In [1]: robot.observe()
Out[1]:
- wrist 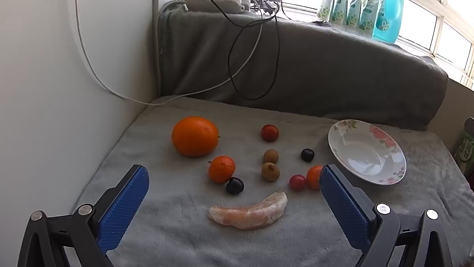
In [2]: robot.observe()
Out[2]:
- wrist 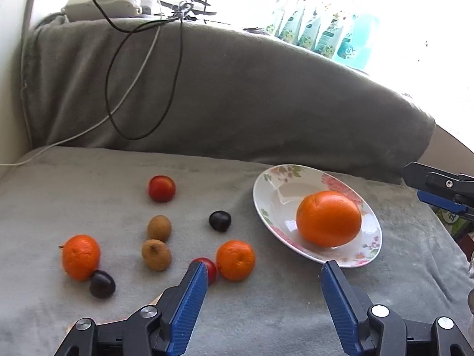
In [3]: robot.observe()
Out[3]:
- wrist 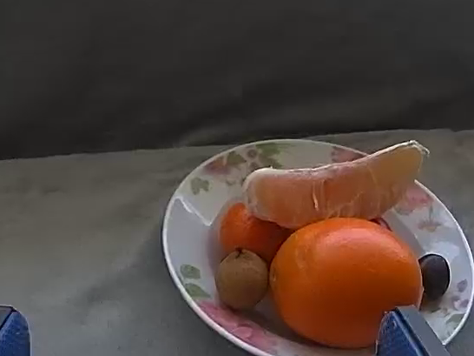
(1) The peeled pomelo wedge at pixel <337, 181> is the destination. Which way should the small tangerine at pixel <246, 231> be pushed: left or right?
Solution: Right
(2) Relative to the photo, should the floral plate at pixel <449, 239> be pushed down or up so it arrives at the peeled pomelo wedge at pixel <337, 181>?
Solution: Up
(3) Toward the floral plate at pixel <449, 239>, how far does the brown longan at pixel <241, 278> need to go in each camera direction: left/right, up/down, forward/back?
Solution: Right: 13.1 cm / up: 1.0 cm / forward: 4.6 cm
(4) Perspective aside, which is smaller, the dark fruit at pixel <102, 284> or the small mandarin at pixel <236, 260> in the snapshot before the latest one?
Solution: The dark fruit
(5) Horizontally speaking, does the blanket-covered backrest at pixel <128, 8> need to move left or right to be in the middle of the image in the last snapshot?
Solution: Right
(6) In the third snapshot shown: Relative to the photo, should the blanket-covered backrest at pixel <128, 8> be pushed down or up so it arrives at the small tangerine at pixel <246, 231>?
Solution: Down
